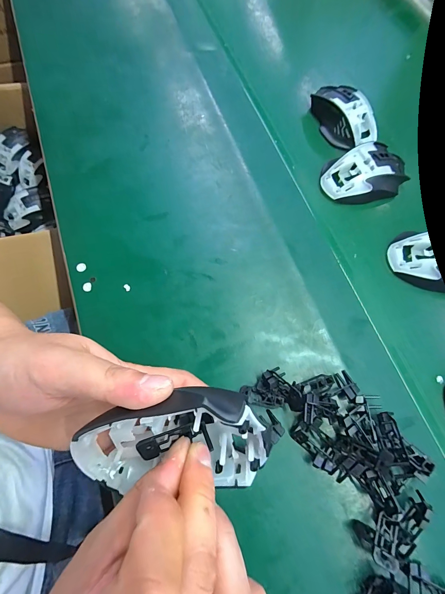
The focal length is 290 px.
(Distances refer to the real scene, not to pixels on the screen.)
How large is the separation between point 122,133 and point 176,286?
0.238 m

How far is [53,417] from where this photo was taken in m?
0.191

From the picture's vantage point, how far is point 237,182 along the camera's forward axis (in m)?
0.371

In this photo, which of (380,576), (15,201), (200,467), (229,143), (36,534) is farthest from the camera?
(15,201)

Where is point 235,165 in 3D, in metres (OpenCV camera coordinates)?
(0.017, -0.171, 0.376)

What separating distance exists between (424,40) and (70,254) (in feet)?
2.364

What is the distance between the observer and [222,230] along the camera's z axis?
349 millimetres

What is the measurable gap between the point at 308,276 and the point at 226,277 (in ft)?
0.311

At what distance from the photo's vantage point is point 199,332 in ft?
1.016

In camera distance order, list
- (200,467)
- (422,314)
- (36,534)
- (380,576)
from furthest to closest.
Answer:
(422,314) > (36,534) > (380,576) > (200,467)

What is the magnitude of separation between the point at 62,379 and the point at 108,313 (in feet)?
0.547

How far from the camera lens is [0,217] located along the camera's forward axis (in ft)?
1.884

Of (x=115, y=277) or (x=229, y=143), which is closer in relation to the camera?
(x=115, y=277)

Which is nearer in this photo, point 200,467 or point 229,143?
point 200,467

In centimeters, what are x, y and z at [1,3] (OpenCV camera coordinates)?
(-57.7, -76.4, 74.9)

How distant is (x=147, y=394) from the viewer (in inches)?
5.91

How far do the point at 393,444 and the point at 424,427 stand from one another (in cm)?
4.5

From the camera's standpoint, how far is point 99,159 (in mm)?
377

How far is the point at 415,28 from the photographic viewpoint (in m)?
0.523

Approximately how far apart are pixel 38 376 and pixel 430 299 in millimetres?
387

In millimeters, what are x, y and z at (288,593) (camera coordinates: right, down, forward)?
(53, 240, 233)

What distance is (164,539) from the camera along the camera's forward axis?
0.375ft

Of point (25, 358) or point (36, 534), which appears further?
point (36, 534)
